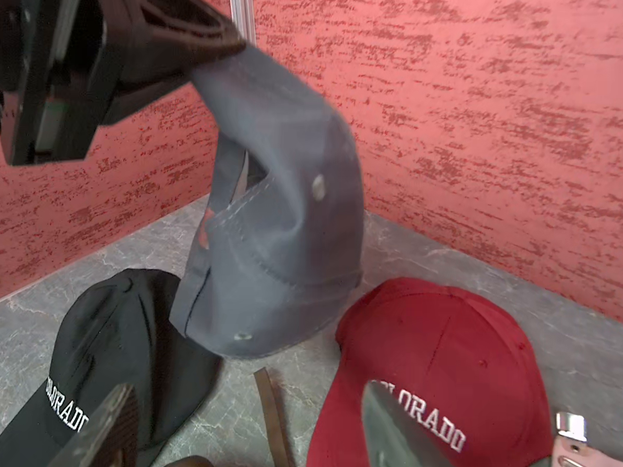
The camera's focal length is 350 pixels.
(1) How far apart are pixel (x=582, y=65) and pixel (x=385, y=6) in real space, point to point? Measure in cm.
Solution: 24.5
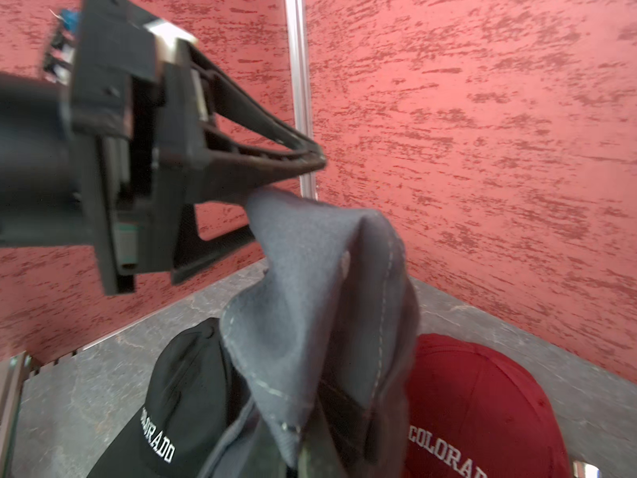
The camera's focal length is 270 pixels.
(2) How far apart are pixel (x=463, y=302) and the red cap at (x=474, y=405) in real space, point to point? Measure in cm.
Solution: 30.1
